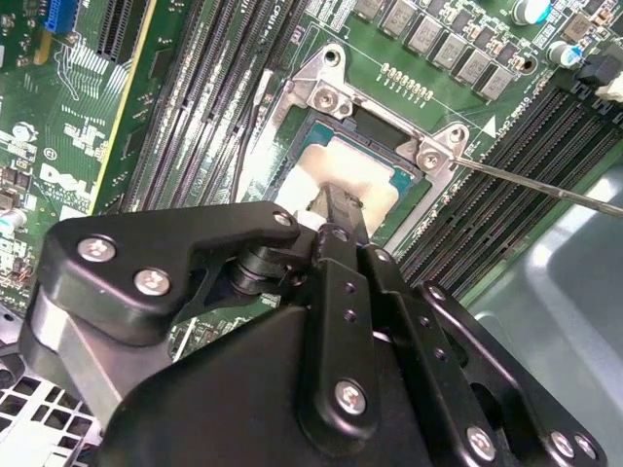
As for point (229, 64) and point (525, 205), the farther away is point (525, 205).
The photo places point (322, 176) at a depth of 6.0 inches.
The distance between the camera and point (410, 261) comes out to 7.1 inches.
Looking through the camera, point (519, 415) is about 3.5 inches away.
As far as I can tell, point (342, 275) is 3.7 inches from the camera.
The estimated depth of point (508, 53) from the camera is 5.3 inches.
